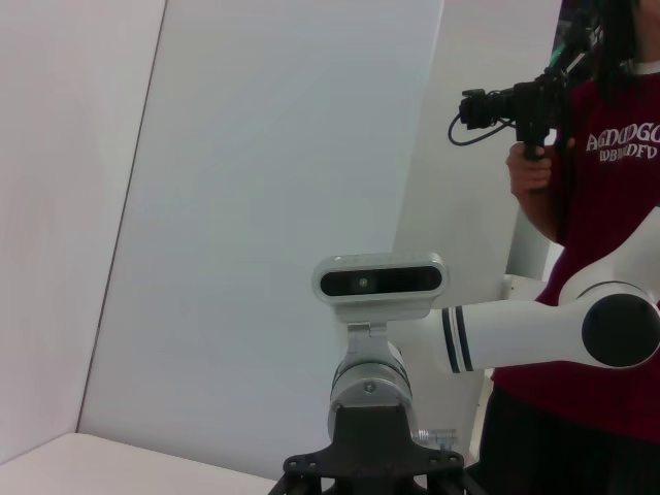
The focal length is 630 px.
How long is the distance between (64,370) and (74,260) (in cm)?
15.2

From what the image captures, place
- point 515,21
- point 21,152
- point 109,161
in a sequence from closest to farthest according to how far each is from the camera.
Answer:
point 21,152 < point 109,161 < point 515,21

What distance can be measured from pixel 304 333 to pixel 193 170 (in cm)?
28.0

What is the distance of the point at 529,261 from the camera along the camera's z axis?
6.939 ft

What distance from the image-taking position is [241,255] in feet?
2.893

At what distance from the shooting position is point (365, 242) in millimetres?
879

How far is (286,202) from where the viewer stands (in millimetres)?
883

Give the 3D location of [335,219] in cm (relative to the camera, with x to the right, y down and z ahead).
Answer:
(1.8, -4.4, 88.0)

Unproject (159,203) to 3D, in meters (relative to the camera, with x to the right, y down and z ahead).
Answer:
(-0.232, -0.067, 0.892)

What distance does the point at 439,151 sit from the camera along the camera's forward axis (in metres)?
1.993

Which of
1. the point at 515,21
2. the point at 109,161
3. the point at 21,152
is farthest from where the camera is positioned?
the point at 515,21

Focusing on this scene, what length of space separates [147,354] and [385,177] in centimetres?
41.7

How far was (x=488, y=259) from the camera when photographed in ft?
6.439

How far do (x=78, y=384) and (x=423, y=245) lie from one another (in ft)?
4.264

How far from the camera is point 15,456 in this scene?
762 mm

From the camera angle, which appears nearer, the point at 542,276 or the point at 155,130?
the point at 155,130

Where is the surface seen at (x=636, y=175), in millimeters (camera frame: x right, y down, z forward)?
(483, -115, 977)

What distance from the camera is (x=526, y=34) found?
197.7cm

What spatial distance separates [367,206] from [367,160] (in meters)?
0.065

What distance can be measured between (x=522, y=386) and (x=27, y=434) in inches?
28.64

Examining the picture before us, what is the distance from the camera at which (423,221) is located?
1.981 metres

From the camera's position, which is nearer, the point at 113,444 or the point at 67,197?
the point at 67,197

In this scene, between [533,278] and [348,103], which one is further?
[533,278]
